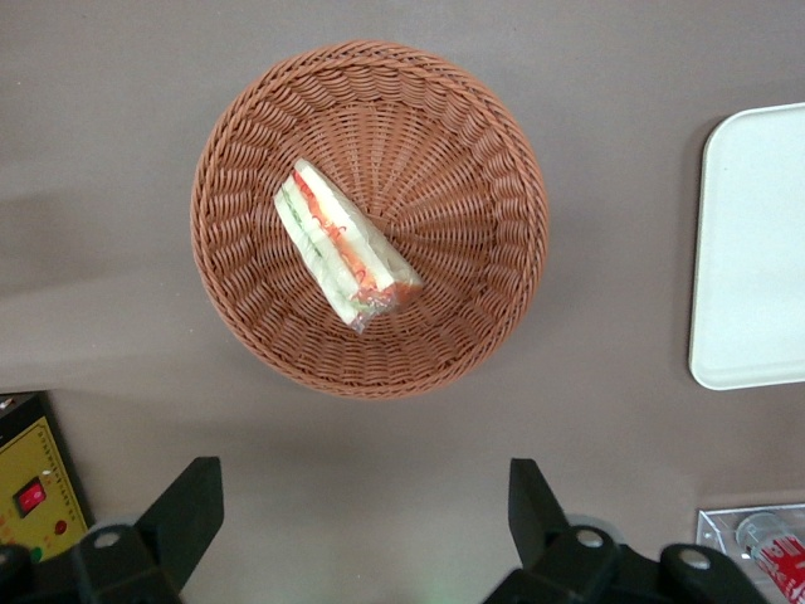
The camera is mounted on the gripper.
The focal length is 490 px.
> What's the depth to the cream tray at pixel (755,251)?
Its depth is about 45.3 cm.
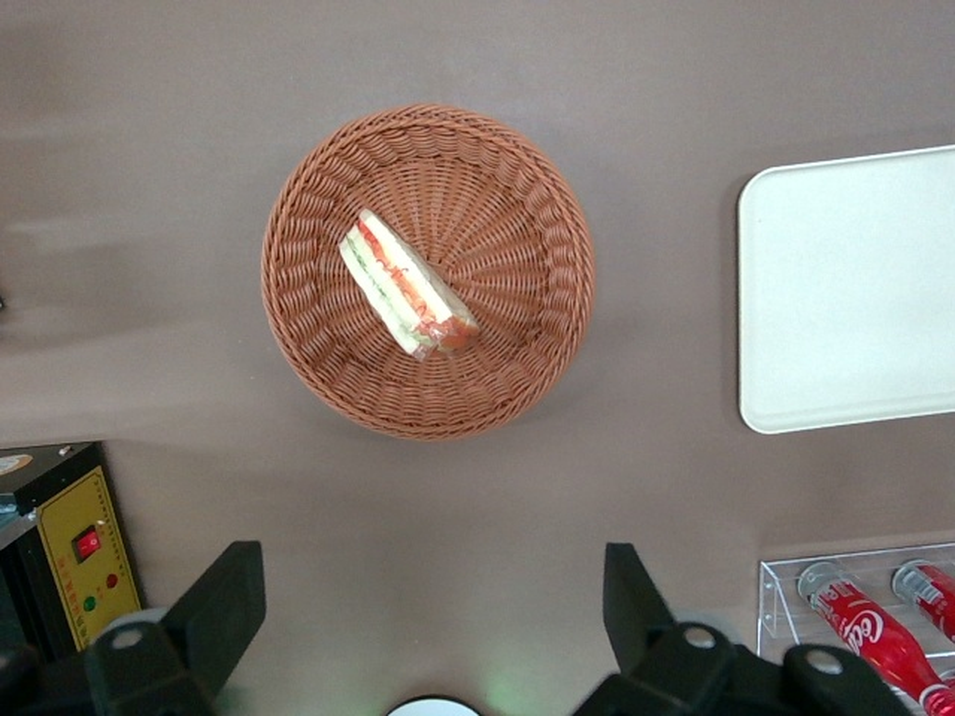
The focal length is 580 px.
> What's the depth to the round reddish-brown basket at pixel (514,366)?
Its depth is about 56.0 cm.
